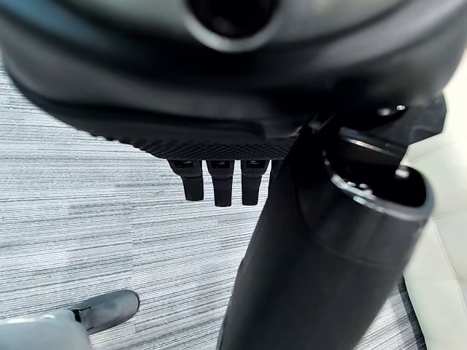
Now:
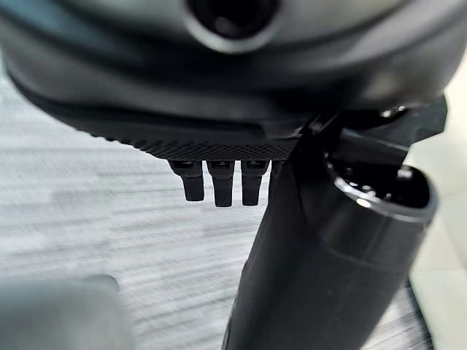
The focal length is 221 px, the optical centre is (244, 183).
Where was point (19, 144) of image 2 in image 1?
[31, 153]
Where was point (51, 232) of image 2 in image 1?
[71, 248]
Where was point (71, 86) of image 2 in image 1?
on the gripper
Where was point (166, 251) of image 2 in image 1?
[186, 265]
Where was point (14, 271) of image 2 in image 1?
[34, 291]
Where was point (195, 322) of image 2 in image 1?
[216, 334]
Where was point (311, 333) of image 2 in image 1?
on the gripper
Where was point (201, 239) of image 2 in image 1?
[220, 252]
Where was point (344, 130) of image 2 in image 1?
on the gripper
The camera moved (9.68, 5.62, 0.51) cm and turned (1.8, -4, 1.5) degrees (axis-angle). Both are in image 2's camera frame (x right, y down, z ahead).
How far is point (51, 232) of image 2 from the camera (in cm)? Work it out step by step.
Match in image 1: (71, 248)
Lens distortion: small
Corrected for the turn = (71, 248) rotated by (-1.8, 4, -1.5) degrees = (95, 256)
Disparity in x = 95 − 51 = 44 px
Pixels from centre = 95 − 244 = -149 px
Depth = (focal length × move right − pixels from centre × move ahead) / disparity = (221 × 9.68 − (-149) × 0.51) / 44 = (2139.28 − (-75.99)) / 44 = 2215.27 / 44 = 50.3 cm
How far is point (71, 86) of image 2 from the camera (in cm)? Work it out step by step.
Match in image 1: it moves with the camera, so can't triangulate
Depth ≈ 5.3 cm
